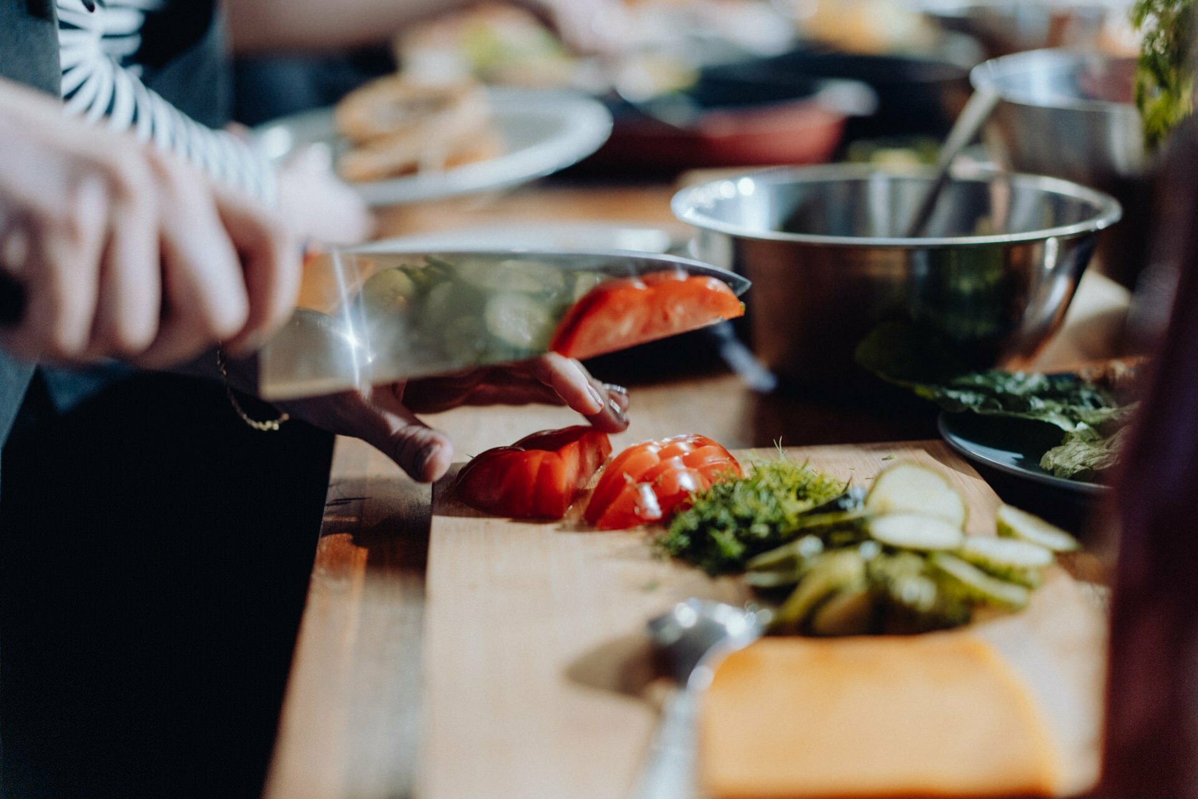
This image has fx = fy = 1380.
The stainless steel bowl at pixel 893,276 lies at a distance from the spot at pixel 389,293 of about 9.3 inches.
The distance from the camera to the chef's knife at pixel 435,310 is 20.6 inches.
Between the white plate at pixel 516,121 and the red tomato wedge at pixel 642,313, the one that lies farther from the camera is the white plate.
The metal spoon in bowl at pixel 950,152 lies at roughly 28.6 inches from the camera.
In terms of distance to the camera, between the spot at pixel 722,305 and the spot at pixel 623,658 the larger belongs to the spot at pixel 722,305.
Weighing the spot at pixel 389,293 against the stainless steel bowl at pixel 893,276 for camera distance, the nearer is the spot at pixel 389,293.
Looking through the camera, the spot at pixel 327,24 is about 50.9 inches away.
